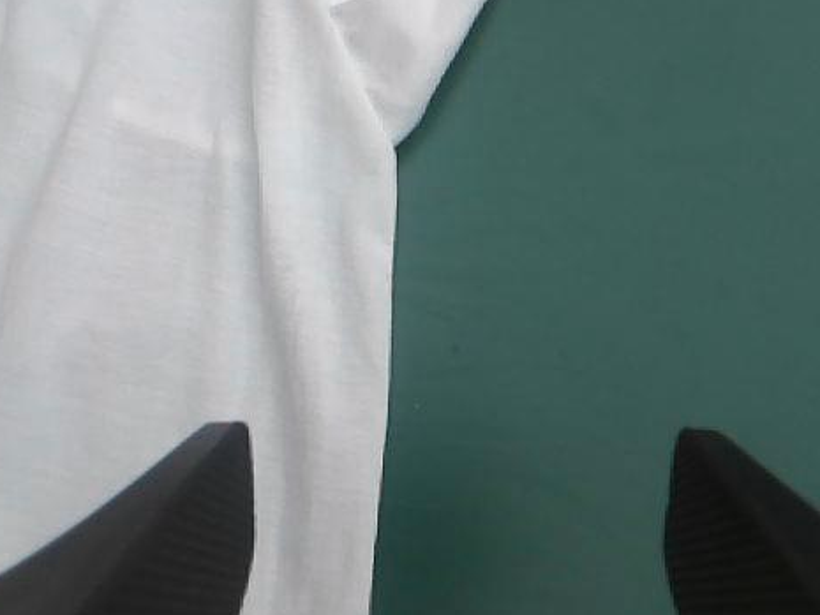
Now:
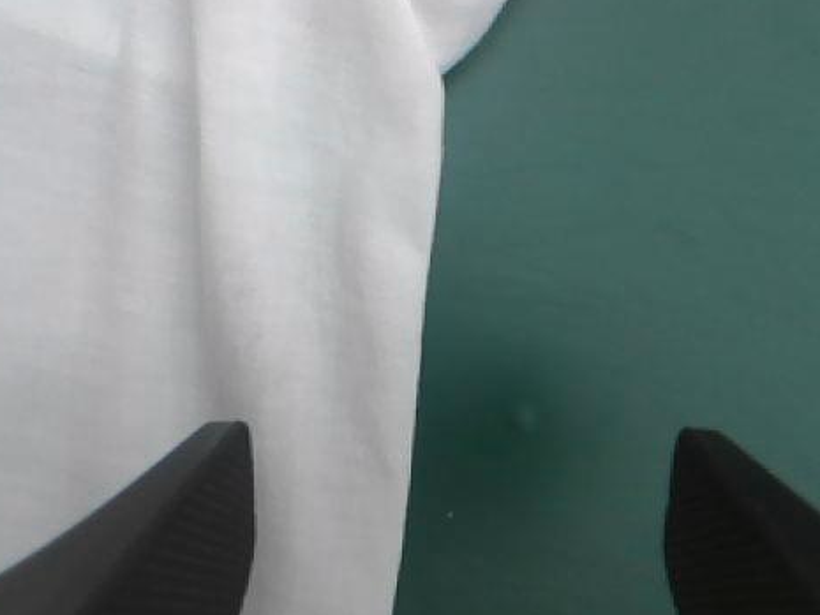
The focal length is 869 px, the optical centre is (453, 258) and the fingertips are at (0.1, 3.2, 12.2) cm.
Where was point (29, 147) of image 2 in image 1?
[162, 201]
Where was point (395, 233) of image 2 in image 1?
[372, 234]
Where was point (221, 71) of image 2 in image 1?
[270, 150]
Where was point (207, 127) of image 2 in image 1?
[263, 182]
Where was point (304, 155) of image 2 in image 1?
[318, 194]
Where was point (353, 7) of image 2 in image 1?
[341, 111]
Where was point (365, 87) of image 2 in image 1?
[350, 153]
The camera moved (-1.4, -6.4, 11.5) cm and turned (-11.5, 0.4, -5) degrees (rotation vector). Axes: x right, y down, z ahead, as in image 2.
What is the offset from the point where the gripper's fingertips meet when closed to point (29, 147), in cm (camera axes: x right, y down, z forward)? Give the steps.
Match in image 1: (162, 201)
Lens distortion: small
Without the rotation = (162, 201) rotated by (11.5, -0.4, 5) degrees = (158, -6)
Shift in y = -6 - 147 = -153 px
Pixels from centre = -6 - 258 = -264 px
Depth = (focal length · move down - pixels from centre · move ahead) / shift = (869 · (-6.4) - (-264) · 11.5) / (-153) = (-5561.6 - (-3036)) / (-153) = -2525.6 / (-153) = 16.5 cm
Right of the camera = (x - centre x) · depth / focal length = (29 - 453) · 16.5 / 869 = -8.1 cm
Down from the camera = (y - centre y) · depth / focal length = (147 - 258) · 16.5 / 869 = -2.1 cm
From the fingertips = (right, down, depth) - fingertips = (-8.1, -2.1, 16.5) - (0.1, 3.2, 12.2) = (-8.2, -5.3, 4.3) cm
Between the fingers? no
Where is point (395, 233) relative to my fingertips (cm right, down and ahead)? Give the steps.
Match in image 1: (372, 234)
Lens distortion: small
Without the rotation = (372, 234) rotated by (11.5, -0.4, 5) degrees = (374, 49)
Shift in y = 49 - 233 = -184 px
Pixels from centre = 49 - 258 = -209 px
Depth = (focal length · move down - pixels from centre · move ahead) / shift = (869 · (-6.4) - (-209) · 11.5) / (-184) = (-5561.6 - (-2403.5)) / (-184) = -3158.1 / (-184) = 17.2 cm
Right of the camera = (x - centre x) · depth / focal length = (395 - 453) · 17.2 / 869 = -1.1 cm
Down from the camera = (y - centre y) · depth / focal length = (233 - 258) · 17.2 / 869 = -0.5 cm
From the fingertips = (right, down, depth) - fingertips = (-1.1, -0.5, 17.2) - (0.1, 3.2, 12.2) = (-1.2, -3.7, 5.0) cm
Between the fingers? no
